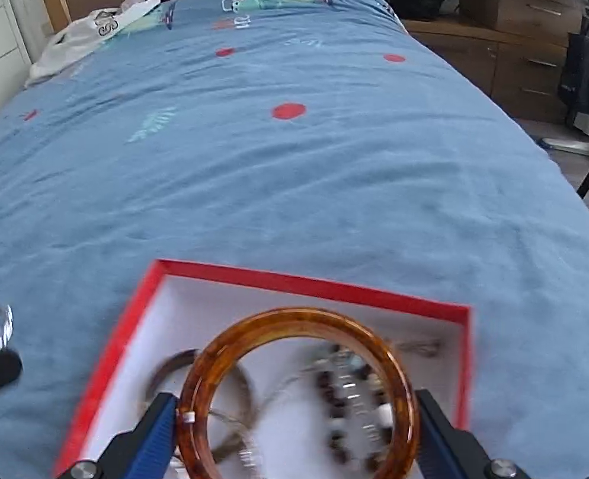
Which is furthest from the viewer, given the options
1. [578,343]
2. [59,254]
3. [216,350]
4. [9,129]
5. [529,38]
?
[529,38]

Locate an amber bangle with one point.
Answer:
(298, 424)

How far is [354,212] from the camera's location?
0.966 ft

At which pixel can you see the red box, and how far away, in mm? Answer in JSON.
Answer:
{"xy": [316, 285], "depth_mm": 209}

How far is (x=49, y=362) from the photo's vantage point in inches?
8.74

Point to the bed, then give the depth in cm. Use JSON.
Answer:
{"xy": [239, 166], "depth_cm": 36.8}

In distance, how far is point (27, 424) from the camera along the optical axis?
188 millimetres

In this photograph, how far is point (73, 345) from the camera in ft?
0.757

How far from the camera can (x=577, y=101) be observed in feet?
3.522

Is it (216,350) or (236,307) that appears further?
(236,307)

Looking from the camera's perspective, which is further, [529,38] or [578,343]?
[529,38]

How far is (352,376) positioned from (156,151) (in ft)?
1.184

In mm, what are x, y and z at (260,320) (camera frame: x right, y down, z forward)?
(-11, 26, 118)

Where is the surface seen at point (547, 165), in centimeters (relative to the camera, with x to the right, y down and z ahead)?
(29.7, -10.0, 35.2)

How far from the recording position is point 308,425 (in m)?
0.184

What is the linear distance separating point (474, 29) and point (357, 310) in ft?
5.003

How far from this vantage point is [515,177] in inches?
12.59

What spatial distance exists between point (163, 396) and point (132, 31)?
1.428m

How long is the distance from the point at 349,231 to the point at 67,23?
1.983m

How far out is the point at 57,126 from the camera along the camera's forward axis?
58.8cm
